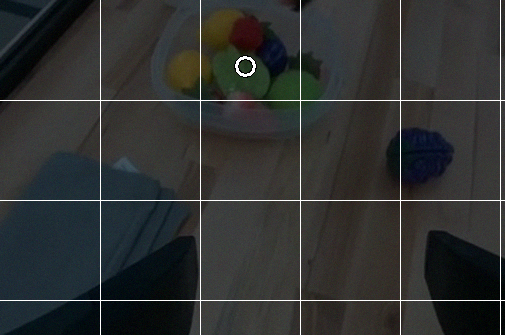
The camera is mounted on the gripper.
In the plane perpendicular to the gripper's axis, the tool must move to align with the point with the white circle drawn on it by 32 mm to the left and 7 mm up.
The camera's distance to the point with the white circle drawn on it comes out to 421 mm.
